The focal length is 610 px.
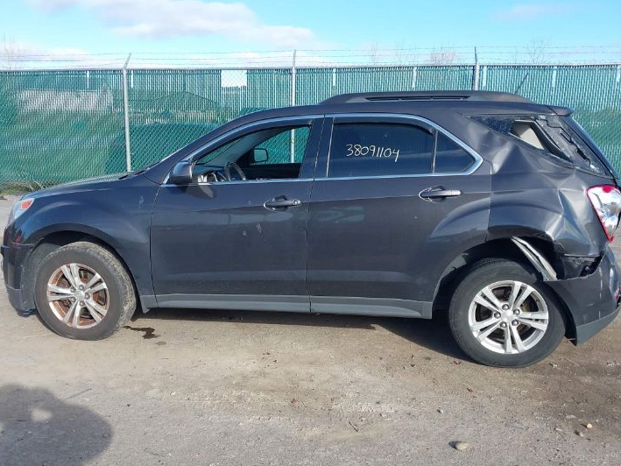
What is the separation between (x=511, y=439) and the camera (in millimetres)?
3457

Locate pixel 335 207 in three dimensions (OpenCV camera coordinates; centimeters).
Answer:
(18, -19, 437)

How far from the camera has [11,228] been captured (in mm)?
4949

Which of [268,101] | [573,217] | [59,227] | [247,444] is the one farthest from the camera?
[268,101]

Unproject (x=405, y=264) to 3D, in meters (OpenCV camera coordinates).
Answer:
(0.67, 0.23, 4.34)

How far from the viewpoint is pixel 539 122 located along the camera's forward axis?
169 inches

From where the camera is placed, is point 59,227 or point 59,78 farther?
point 59,78

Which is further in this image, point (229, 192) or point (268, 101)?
point (268, 101)

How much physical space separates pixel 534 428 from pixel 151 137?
31.8ft

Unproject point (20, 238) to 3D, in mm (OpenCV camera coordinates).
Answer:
(-2320, 45, 4883)

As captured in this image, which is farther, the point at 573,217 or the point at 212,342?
the point at 212,342

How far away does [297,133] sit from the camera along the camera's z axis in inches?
295

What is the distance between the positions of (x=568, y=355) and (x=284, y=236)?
2.34 metres

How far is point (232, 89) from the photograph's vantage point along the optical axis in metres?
11.3

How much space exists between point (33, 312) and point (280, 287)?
92.9 inches

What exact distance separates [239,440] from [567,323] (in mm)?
2396

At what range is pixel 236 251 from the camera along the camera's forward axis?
4557 mm

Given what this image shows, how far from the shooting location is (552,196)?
4.06m

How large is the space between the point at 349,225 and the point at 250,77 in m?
7.47

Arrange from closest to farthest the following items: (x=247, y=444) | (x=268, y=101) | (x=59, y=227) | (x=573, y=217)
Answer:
(x=247, y=444), (x=573, y=217), (x=59, y=227), (x=268, y=101)

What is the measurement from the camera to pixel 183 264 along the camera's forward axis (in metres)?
4.66

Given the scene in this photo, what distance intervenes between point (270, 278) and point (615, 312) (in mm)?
2477

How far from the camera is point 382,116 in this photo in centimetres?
446
